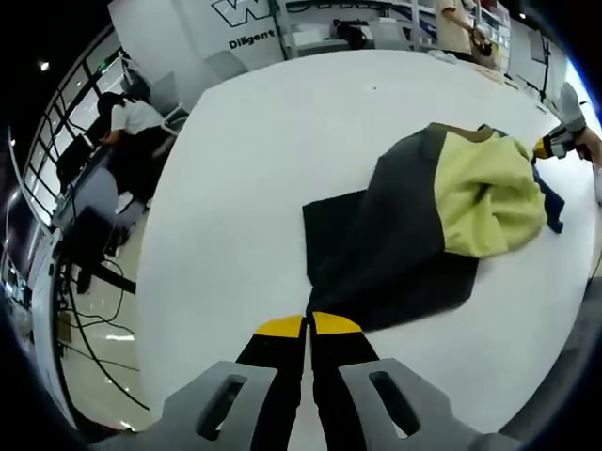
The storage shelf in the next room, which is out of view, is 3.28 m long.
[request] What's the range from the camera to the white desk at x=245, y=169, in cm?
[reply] 25.8
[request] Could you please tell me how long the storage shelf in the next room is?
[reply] The storage shelf in the next room is 3.28 m long.
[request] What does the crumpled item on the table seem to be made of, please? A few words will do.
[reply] Soft woven or knitted fabric
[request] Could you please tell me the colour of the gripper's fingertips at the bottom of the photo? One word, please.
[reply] Yellow
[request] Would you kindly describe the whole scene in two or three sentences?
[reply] A two-fingered gripper reaches over a large white table where a crumpled dark and yellow-green cloth item is lying. Another gripper is partly visible at the right edge. In the background there are people, shelving and equipment in a bright indoor workspace with a shiny floor.
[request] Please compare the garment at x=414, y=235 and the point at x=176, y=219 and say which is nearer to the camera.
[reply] garment at x=414, y=235
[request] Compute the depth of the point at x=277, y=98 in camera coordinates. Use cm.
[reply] 38.7
